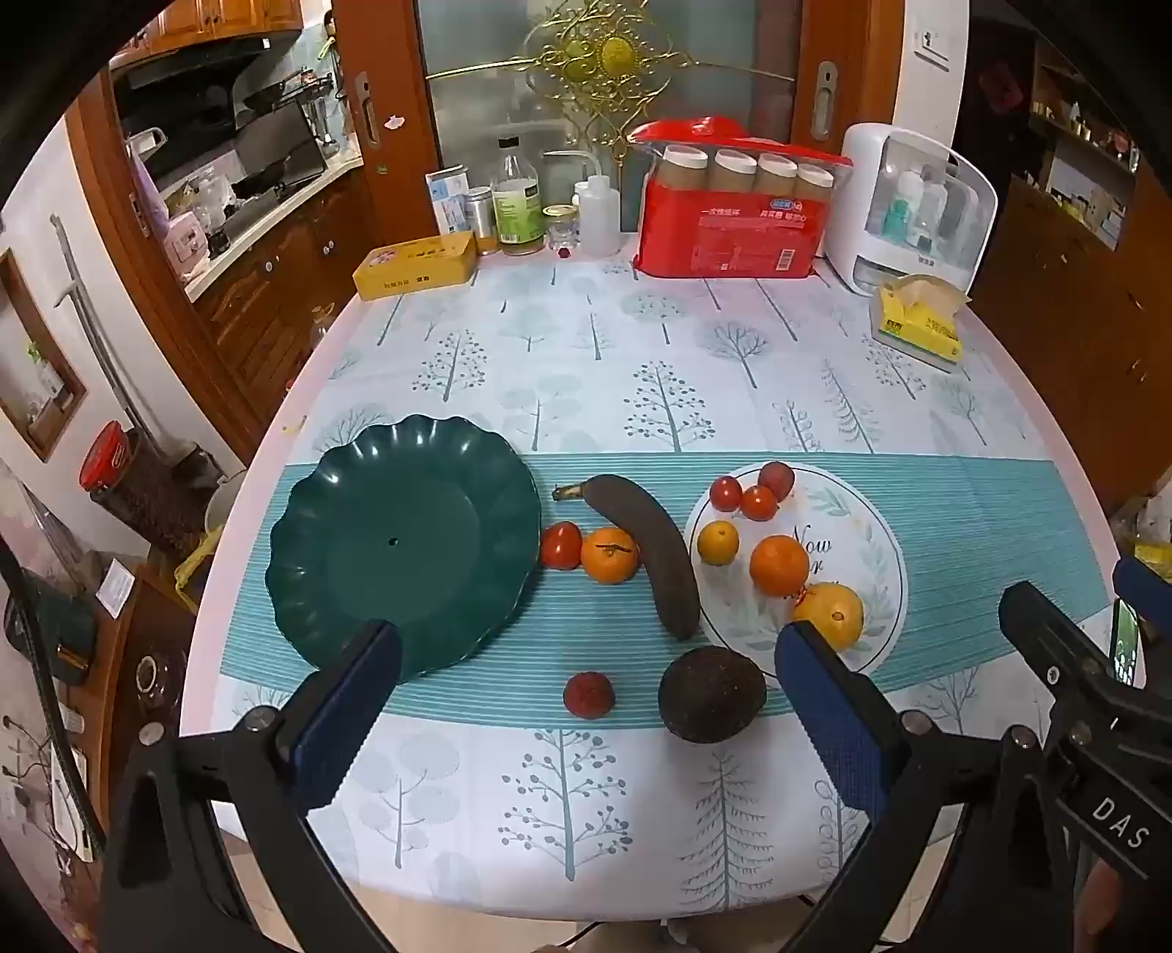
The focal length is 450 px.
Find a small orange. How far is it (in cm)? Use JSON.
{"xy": [608, 550], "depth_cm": 30.0}
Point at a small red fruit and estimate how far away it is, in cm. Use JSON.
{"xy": [587, 696], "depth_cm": 25.4}
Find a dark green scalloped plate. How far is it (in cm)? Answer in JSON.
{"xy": [412, 524], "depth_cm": 34.9}
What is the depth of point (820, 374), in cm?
45.1
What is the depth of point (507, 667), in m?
0.289
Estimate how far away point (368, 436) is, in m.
0.384
